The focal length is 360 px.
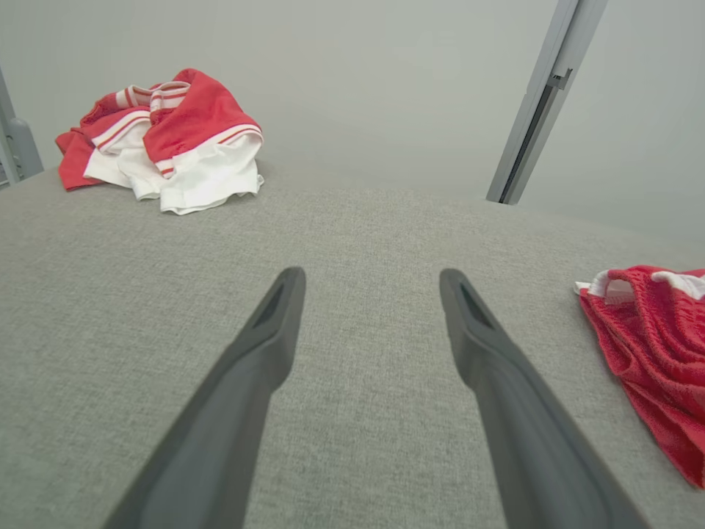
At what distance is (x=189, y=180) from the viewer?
0.324 metres

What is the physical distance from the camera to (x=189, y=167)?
0.328 metres

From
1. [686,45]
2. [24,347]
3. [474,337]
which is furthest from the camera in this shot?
[686,45]

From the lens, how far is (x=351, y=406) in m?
0.185

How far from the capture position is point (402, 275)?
0.267m

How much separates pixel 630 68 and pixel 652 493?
26.38 inches

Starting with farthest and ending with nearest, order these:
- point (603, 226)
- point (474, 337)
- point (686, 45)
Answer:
point (686, 45)
point (603, 226)
point (474, 337)

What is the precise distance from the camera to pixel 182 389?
7.34 inches

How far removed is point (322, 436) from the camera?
17.4 cm

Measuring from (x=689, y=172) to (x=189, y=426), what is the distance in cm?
90.6

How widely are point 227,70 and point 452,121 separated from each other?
41.5 centimetres

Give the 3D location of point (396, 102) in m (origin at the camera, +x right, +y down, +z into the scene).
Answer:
(0.080, -0.294, 0.637)

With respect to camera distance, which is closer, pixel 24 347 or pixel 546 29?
pixel 24 347

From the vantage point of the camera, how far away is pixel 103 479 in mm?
155

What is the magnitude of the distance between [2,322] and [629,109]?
0.841 metres

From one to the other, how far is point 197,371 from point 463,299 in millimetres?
158

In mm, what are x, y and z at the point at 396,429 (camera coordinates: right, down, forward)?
(22, 81, 178)

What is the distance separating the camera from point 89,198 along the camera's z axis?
326mm

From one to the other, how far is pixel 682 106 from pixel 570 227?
0.451m

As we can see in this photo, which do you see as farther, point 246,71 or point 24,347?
point 246,71

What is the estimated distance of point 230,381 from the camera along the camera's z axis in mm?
71

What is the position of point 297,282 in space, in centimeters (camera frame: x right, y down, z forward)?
(-1.4, 0.5, 9.7)
